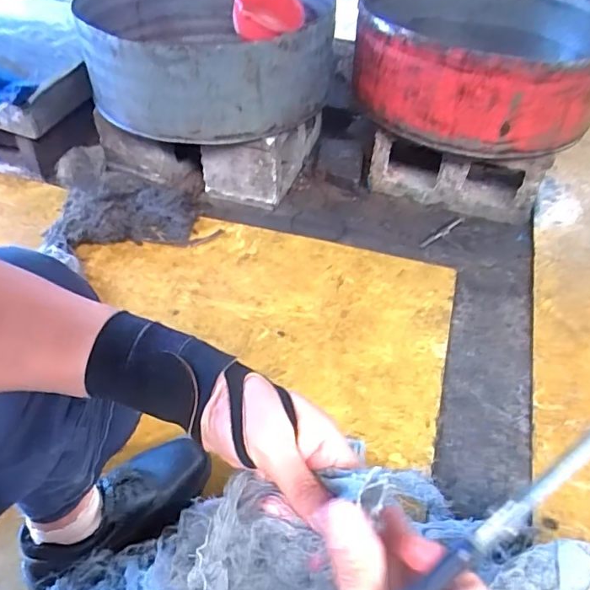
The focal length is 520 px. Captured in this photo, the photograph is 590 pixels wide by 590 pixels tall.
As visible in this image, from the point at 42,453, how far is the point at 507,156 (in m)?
0.989

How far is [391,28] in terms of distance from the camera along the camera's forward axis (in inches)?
38.92

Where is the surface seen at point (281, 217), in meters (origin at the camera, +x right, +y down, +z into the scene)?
(-0.032, -0.180, 1.199)

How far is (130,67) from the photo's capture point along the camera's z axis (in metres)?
0.975

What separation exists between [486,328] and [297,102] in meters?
0.590

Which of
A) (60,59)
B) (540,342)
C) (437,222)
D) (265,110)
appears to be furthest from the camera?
(60,59)

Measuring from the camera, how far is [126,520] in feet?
2.187

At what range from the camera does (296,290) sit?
1026mm

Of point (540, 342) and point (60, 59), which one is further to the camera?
point (60, 59)

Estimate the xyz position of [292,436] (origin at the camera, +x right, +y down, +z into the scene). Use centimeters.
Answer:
(-0.1, 7.9, 28.8)

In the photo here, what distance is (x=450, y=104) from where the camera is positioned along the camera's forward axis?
0.977 meters

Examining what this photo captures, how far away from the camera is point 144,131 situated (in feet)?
3.519

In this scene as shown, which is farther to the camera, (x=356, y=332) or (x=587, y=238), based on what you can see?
(x=587, y=238)

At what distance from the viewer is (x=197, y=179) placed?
50.45 inches

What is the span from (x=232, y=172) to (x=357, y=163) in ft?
1.006

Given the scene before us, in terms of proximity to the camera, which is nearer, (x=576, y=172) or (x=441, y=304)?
(x=441, y=304)

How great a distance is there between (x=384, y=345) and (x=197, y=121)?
563 millimetres

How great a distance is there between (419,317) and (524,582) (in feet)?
1.740

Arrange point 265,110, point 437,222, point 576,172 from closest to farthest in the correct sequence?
point 265,110, point 437,222, point 576,172

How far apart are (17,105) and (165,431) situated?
2.523 ft

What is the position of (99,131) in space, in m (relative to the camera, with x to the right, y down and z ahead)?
(-0.473, -0.394, 1.261)

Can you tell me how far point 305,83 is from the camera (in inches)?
42.46

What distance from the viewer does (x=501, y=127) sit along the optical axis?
0.994 meters
